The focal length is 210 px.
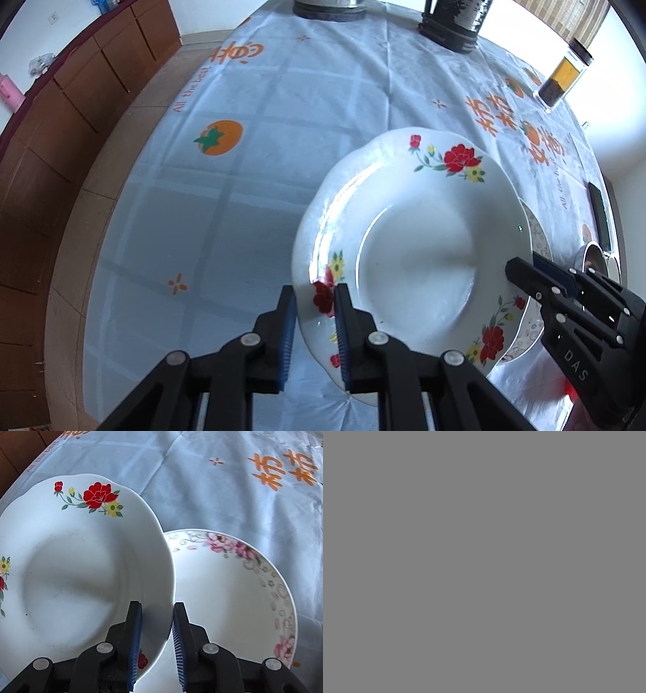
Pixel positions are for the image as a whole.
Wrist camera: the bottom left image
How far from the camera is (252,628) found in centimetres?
16.9

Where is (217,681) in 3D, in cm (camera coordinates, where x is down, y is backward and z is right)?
(4.1, -6.1, 1.9)

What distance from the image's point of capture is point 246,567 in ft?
0.579

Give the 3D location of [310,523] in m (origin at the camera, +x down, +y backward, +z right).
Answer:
(-0.047, -0.218, 0.194)

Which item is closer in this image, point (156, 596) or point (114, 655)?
point (114, 655)

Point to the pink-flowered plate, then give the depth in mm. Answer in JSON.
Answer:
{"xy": [237, 592], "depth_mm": 184}

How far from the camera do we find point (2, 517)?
144 millimetres

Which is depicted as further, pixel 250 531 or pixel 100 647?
pixel 250 531

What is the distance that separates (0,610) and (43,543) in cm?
7.4

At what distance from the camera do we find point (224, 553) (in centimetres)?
18.7

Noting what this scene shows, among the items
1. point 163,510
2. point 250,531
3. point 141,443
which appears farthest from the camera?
point 141,443

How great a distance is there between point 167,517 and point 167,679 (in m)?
0.175

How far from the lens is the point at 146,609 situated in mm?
124

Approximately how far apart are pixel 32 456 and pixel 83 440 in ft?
5.753

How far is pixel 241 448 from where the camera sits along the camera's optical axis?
0.286 m

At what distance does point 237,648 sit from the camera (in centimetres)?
16.8

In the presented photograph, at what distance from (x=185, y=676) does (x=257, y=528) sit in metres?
0.201

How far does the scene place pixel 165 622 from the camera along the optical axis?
0.114 meters
